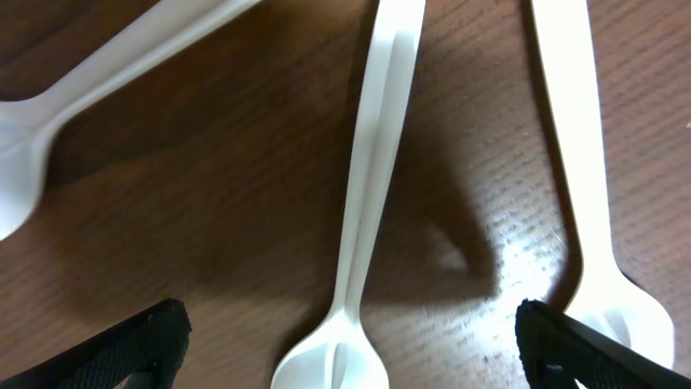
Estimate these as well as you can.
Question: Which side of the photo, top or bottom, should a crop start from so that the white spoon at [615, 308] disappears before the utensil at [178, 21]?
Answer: bottom

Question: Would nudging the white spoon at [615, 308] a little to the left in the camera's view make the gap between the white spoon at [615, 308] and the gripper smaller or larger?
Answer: smaller

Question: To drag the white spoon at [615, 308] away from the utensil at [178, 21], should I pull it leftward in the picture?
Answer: no

